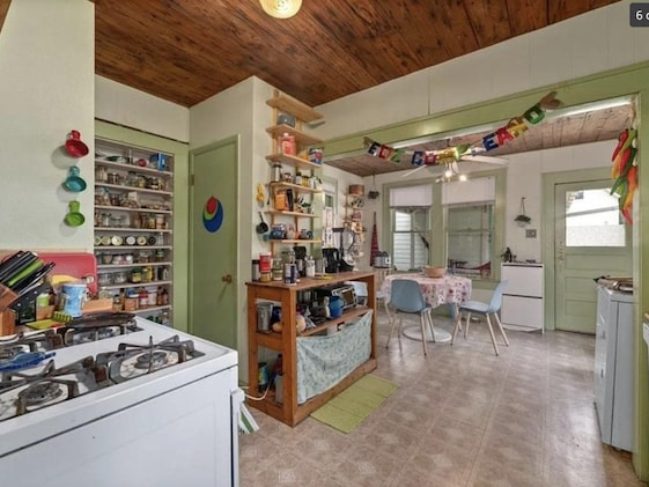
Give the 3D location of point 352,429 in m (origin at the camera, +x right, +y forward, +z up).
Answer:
(0.17, 1.97, -1.20)

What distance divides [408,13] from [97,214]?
278cm

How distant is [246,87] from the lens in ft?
8.08

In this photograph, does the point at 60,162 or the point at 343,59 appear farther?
the point at 343,59

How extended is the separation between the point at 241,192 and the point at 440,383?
7.61ft

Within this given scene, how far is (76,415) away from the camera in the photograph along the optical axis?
1.95 ft

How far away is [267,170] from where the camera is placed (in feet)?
8.39

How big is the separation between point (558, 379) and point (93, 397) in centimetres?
340

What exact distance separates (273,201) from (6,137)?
62.8 inches

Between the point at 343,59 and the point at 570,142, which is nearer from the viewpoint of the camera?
the point at 343,59

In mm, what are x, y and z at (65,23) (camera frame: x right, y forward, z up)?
(-1360, 1557, 1151)

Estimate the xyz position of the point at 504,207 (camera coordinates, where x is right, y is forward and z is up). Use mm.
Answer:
(2613, 4542, 521)

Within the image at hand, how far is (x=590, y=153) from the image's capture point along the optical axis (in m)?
4.00

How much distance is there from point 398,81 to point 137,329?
2503 mm

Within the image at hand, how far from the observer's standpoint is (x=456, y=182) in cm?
487

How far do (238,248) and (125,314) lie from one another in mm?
1268

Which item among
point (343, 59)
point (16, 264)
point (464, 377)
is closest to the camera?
point (16, 264)

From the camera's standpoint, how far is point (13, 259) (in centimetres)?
119

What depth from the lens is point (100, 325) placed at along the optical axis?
3.63 ft

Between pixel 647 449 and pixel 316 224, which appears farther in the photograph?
pixel 316 224

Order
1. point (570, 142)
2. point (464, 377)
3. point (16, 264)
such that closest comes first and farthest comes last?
point (16, 264), point (464, 377), point (570, 142)

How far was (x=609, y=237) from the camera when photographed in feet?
13.1

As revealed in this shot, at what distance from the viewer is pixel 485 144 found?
2366 mm
